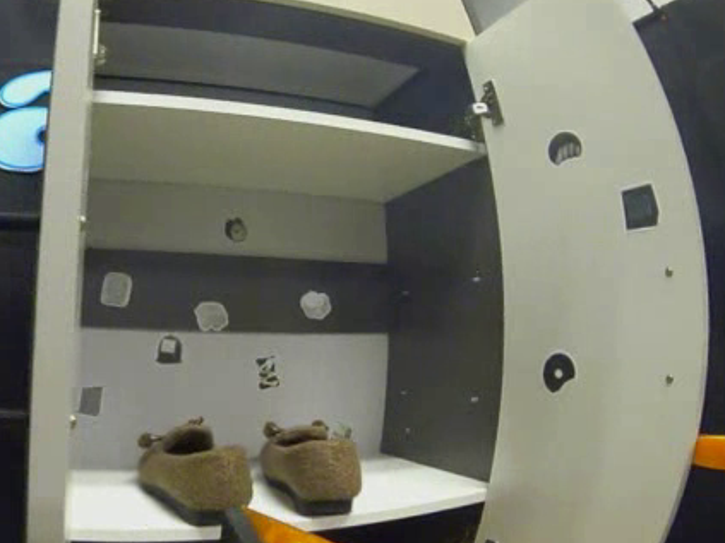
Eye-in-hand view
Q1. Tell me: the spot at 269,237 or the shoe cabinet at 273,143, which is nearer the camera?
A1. the shoe cabinet at 273,143

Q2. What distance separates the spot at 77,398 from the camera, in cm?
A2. around 62.6 cm

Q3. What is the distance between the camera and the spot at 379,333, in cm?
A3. around 86.9 cm

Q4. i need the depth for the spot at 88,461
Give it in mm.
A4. around 624 mm

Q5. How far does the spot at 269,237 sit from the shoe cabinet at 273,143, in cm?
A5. around 20.5 cm

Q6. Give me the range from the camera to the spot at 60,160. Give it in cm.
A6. around 18.0 cm

